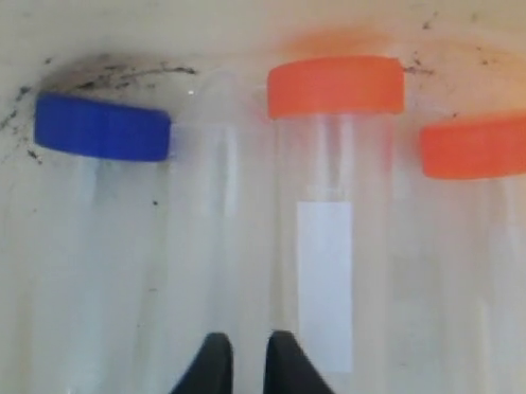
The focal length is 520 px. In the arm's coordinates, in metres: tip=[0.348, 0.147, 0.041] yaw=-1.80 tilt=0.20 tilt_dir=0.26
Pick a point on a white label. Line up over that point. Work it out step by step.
White label: pixel (323, 222)
Spot straight below the gripper: (258, 326)
Gap right in the image ~ 0.016 m
Gap up in the image ~ 0.031 m
Image right, in the arm's axes = (cos(yaw), sin(yaw)) = (cos(-1.80), sin(-1.80)) = (-0.227, -0.974)
Image up, in the arm's axes = (-sin(yaw), cos(yaw)) = (0.974, -0.227)
Move = gap right * image right + gap up * image up = 0.016 * (-0.227, -0.974) + 0.031 * (0.974, -0.227) = (0.027, -0.023) m
New position = tip + move = (0.348, 0.147) + (0.027, -0.023) = (0.375, 0.124) m
Distance to move = sqrt(0.027**2 + (-0.023)**2) = 0.035 m
Lined up to begin with (within 0.02 m)? 0.035 >= 0.02, so no
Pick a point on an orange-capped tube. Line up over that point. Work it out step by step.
Orange-capped tube: pixel (337, 164)
Spot straight below the gripper: (258, 326)
Gap right in the image ~ 0.019 m
Gap up in the image ~ 0.046 m
Image right, in the arm's axes = (cos(yaw), sin(yaw)) = (cos(-1.80), sin(-1.80)) = (-0.227, -0.974)
Image up, in the arm's axes = (-sin(yaw), cos(yaw)) = (0.974, -0.227)
Move = gap right * image right + gap up * image up = 0.019 * (-0.227, -0.974) + 0.046 * (0.974, -0.227) = (0.040, -0.029) m
New position = tip + move = (0.348, 0.147) + (0.040, -0.029) = (0.388, 0.118) m
Distance to move = sqrt(0.040**2 + (-0.029)**2) = 0.049 m
Lined up to begin with (within 0.02 m)? 0.049 >= 0.02, so no
